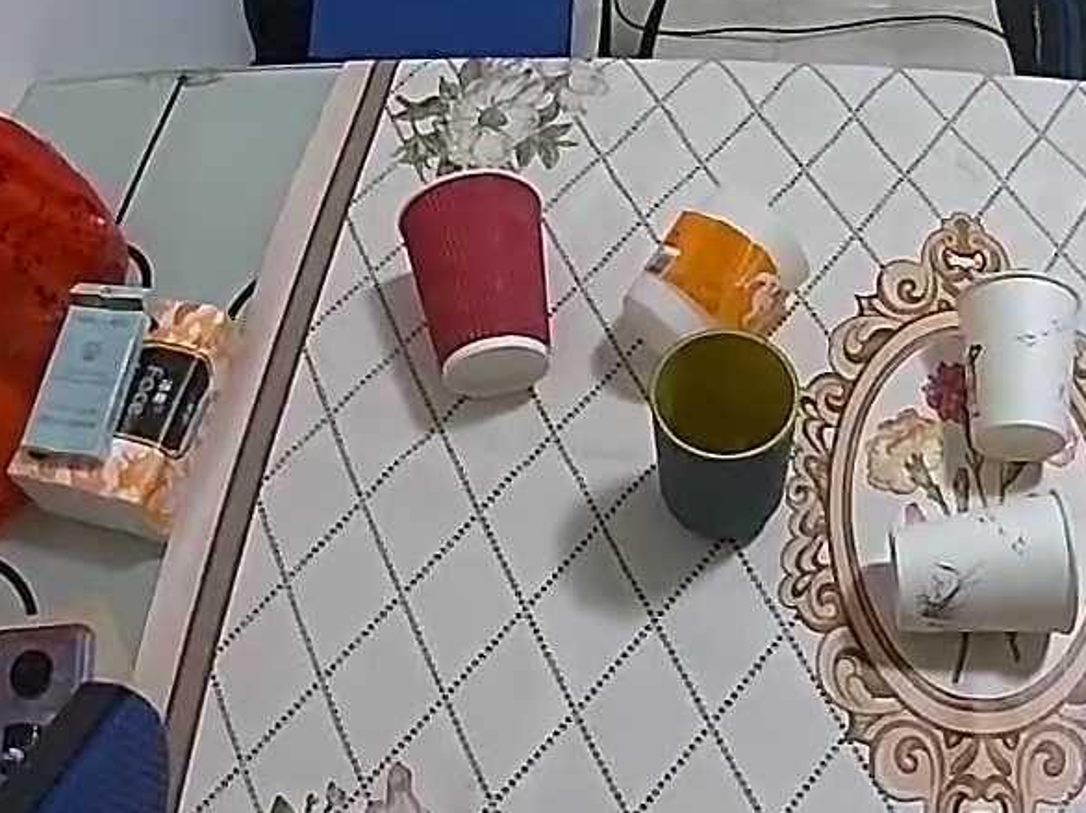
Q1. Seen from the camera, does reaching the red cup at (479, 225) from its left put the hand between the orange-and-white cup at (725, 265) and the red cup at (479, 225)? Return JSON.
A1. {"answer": "no"}

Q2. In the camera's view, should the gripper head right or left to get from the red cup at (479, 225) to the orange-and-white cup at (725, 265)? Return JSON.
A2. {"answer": "right"}

